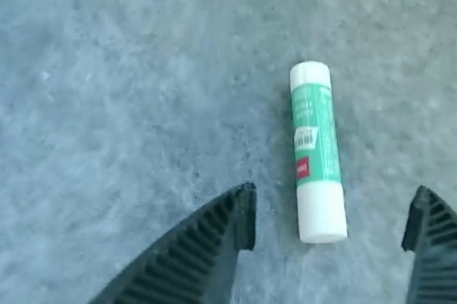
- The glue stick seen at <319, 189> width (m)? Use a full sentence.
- Width-wise, the glue stick seen at <319, 189> comes in at 0.02 m.
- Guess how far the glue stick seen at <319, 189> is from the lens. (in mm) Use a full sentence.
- Seen from the camera, the glue stick seen at <319, 189> lies at a depth of 172 mm.
